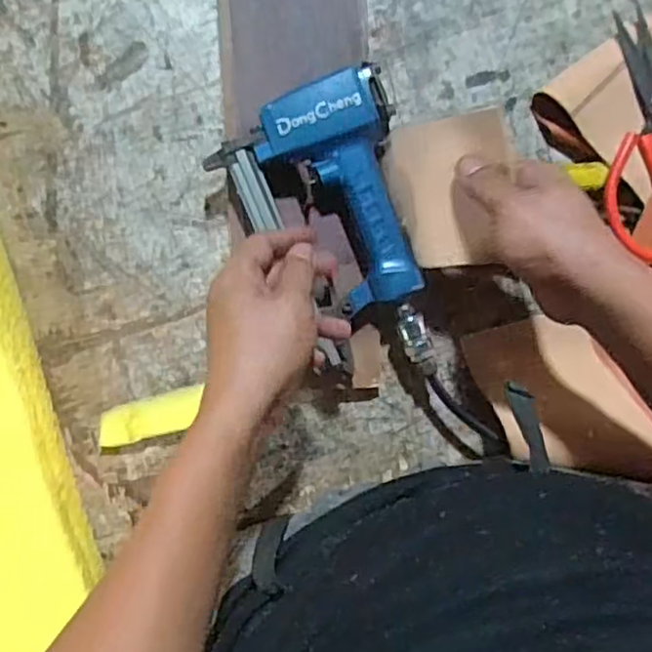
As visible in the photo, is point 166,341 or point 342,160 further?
point 166,341

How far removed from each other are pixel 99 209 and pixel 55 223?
35mm

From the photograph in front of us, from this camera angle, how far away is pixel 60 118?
515mm

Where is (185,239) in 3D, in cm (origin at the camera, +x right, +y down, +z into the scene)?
(-11.1, -6.9, 53.1)

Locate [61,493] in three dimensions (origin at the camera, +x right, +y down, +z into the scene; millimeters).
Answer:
(-202, 128, 510)

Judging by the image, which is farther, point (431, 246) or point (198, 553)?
point (431, 246)

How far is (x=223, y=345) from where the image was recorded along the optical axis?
15.65 inches

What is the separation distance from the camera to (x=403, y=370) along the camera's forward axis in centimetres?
55.3

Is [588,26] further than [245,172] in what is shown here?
Yes

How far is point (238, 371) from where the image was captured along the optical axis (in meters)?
0.385

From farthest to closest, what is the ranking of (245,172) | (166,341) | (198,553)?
1. (166,341)
2. (245,172)
3. (198,553)

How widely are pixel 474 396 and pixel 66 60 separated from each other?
416 millimetres

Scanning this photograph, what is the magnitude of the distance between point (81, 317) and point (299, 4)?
29.6 cm

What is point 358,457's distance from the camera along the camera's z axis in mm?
558

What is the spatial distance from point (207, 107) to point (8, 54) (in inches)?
6.01

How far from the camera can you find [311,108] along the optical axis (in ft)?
1.536

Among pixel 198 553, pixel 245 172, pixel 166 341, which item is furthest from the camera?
pixel 166 341

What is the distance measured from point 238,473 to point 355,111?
0.262 m

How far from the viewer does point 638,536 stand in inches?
11.59

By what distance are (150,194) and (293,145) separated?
5.02 inches

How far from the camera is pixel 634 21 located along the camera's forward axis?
523 millimetres

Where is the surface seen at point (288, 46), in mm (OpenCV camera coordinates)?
(-29, -215, 514)

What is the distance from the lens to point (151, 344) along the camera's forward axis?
0.537 metres
